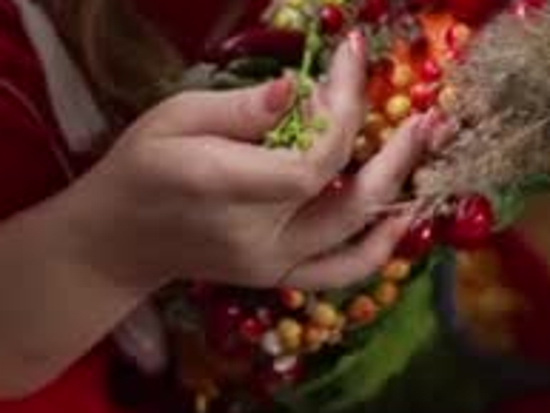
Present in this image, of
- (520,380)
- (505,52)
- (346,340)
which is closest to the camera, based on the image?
(505,52)

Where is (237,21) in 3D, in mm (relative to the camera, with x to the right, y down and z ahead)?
(-16, -81, 827)

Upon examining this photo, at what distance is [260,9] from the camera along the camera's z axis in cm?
82

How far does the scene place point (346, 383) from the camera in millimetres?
765

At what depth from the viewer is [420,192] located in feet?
2.11

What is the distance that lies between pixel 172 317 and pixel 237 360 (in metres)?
0.03

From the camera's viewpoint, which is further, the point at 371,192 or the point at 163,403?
the point at 163,403

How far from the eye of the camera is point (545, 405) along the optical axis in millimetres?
906

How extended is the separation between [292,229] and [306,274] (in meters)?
0.02

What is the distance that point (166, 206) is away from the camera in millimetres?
669

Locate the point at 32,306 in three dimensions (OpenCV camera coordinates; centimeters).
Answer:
(-9, 4, 72)

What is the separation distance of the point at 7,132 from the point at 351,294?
175 millimetres

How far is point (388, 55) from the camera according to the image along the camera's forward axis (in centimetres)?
66

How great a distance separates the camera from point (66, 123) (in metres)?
0.78

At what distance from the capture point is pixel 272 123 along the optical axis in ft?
2.13

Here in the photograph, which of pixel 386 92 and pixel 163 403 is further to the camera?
pixel 163 403

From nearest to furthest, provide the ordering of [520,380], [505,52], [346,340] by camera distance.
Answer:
[505,52] → [346,340] → [520,380]

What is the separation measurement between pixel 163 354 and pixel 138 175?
15 cm

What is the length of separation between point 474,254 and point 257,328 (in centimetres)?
22

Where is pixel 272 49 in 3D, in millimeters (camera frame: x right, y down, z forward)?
(-1, -58, 701)

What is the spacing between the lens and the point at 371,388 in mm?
782

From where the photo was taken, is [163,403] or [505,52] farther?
[163,403]

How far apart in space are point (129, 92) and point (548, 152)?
0.21 metres
